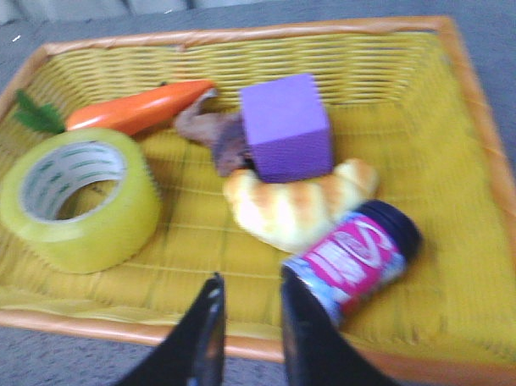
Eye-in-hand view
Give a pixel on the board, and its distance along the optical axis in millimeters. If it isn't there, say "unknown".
unknown
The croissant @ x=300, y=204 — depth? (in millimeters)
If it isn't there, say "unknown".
284mm.
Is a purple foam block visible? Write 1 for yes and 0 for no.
1
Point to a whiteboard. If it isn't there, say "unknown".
unknown
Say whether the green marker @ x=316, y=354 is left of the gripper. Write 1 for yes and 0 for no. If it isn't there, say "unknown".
unknown
